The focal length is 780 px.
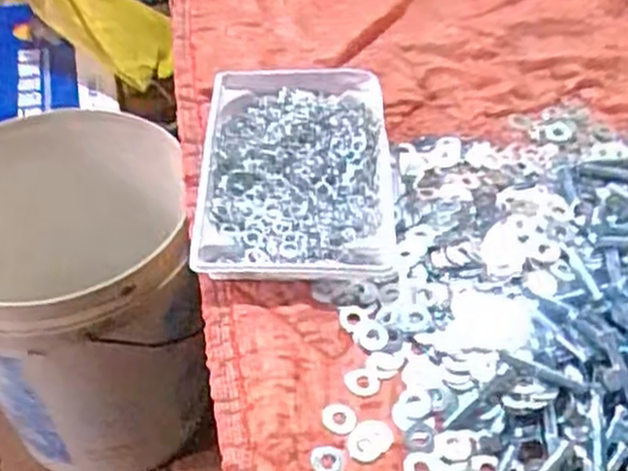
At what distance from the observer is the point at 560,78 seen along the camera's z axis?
0.729 m

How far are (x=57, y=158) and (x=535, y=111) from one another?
1.615ft

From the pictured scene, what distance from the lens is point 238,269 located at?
0.563m

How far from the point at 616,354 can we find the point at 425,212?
0.177 meters

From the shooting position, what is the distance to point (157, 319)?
2.479 feet

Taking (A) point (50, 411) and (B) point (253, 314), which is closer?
(B) point (253, 314)

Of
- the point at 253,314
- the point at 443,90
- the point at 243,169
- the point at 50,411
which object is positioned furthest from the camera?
the point at 50,411

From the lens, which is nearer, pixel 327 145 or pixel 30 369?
pixel 327 145

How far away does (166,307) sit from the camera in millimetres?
759

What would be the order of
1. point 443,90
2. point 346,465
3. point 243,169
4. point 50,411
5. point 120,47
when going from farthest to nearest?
point 120,47 → point 50,411 → point 443,90 → point 243,169 → point 346,465

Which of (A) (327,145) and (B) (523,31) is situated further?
(B) (523,31)

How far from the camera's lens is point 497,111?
69.8 centimetres

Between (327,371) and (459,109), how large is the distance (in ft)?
0.952

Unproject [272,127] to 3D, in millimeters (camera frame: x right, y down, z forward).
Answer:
(-36, -91, 657)

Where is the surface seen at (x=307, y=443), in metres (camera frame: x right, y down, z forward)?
(-0.005, 0.133, 0.493)

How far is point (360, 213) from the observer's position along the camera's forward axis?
0.607 meters

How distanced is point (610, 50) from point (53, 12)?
634 mm

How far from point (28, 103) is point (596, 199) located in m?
0.693

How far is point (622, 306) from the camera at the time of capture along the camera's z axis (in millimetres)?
521

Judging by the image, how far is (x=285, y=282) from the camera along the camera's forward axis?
57.7 centimetres

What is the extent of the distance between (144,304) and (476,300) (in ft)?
1.077

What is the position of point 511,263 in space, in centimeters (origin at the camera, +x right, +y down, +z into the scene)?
(13.8, 2.0, 55.9)

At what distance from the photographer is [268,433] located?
494mm
